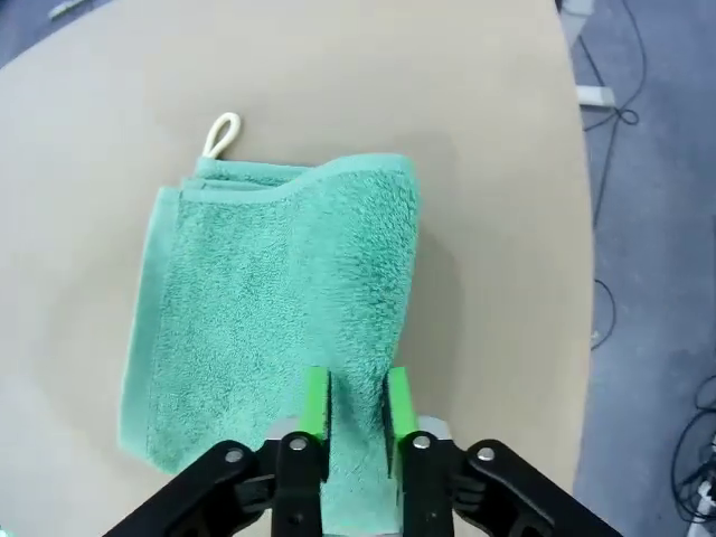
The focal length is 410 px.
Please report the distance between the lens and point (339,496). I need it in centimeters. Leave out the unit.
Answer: 15.9
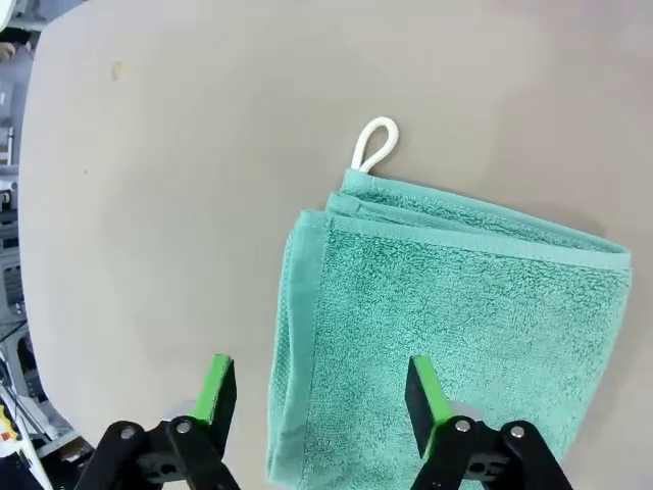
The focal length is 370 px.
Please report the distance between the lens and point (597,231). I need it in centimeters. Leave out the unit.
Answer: 14.8
